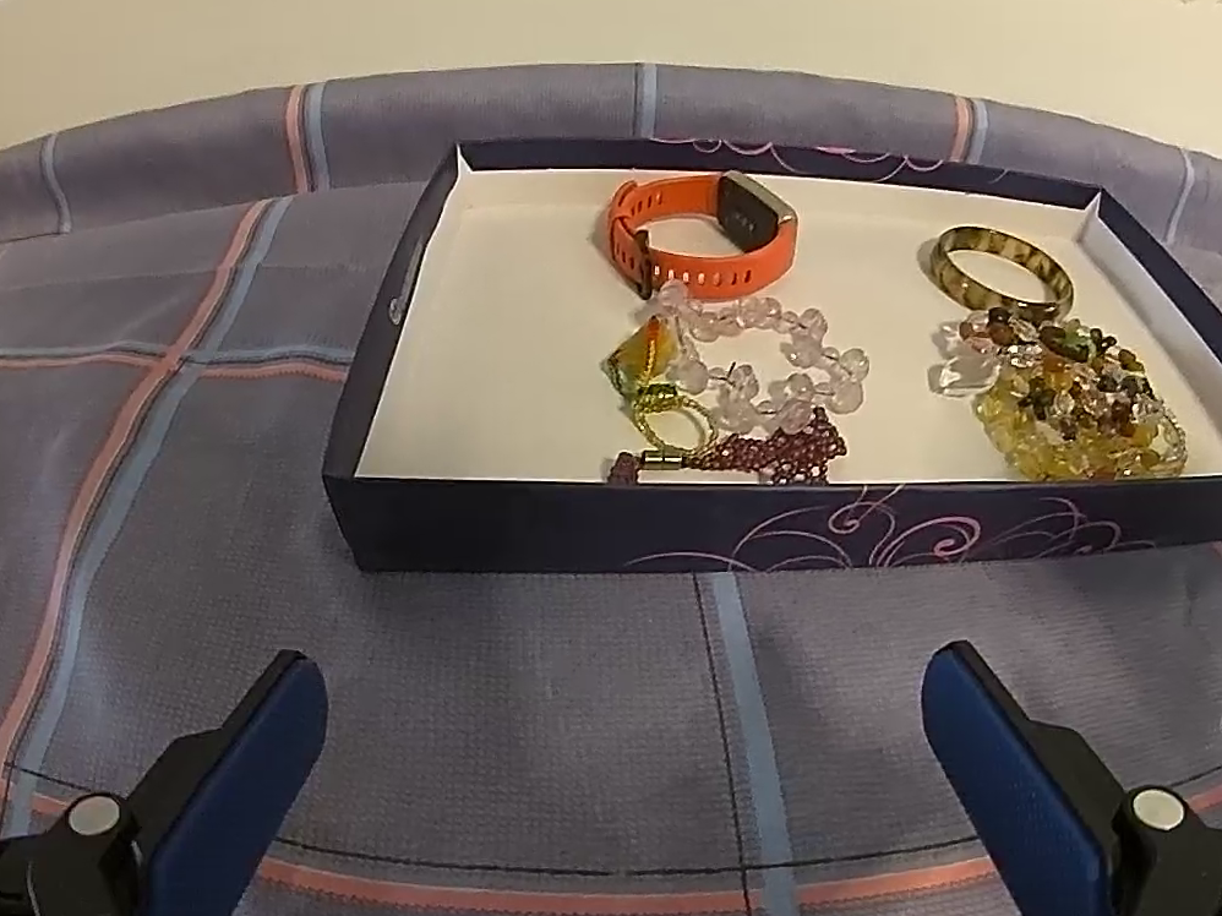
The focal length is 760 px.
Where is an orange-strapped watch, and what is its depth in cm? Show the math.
Pixel: (753, 219)
Opposite edges: (606, 243), (795, 231)
Size in the image = sqrt((795 - 606)^2 + (243 - 231)^2) = 189 px
Real size: about 6.5 cm
Distance from the camera = focal length * real size / size in the image = 760 * 6.5 / 189 = 26.1 cm
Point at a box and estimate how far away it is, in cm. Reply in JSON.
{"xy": [481, 424], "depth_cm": 20.3}
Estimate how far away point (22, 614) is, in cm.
14.8
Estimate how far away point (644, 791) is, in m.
0.134
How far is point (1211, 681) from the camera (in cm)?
14.5
